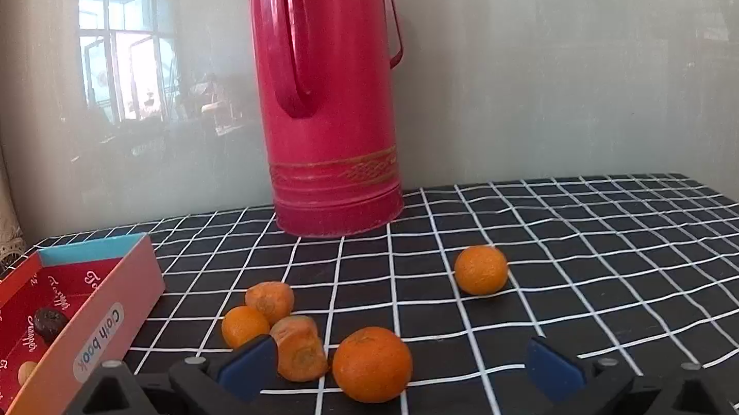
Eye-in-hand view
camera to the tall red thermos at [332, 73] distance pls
31.4 centimeters

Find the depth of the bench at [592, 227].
35.9 centimeters

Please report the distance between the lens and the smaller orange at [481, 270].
25.9 centimeters

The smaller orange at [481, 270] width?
3.9 centimeters

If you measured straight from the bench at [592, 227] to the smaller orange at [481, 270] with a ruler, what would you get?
17.7 centimeters

